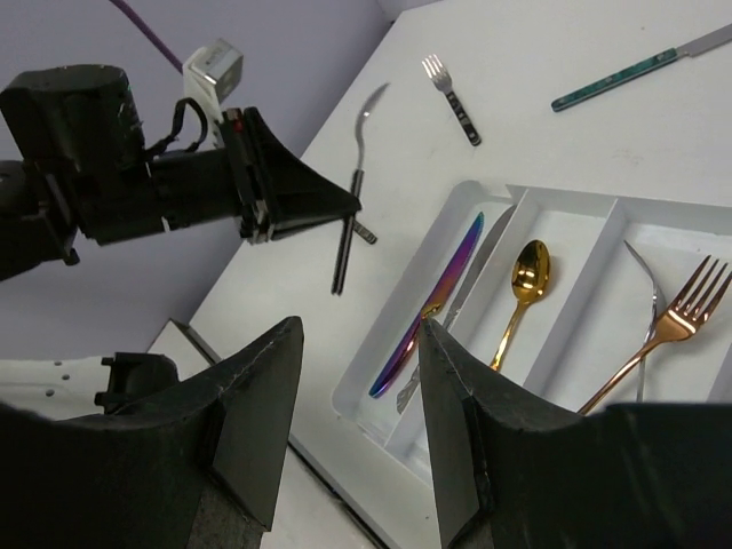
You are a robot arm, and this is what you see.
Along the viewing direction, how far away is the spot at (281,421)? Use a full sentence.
The spot at (281,421) lies at roughly 4.7 in from the camera.
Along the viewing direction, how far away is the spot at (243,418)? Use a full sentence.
The spot at (243,418) lies at roughly 3.4 in from the camera.
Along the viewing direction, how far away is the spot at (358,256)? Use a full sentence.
The spot at (358,256) lies at roughly 22.1 in from the camera.
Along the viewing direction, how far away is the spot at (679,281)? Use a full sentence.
The spot at (679,281) lies at roughly 12.6 in from the camera.
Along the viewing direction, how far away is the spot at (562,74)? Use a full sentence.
The spot at (562,74) lies at roughly 19.8 in from the camera.
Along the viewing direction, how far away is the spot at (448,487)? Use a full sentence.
The spot at (448,487) lies at roughly 3.5 in from the camera.
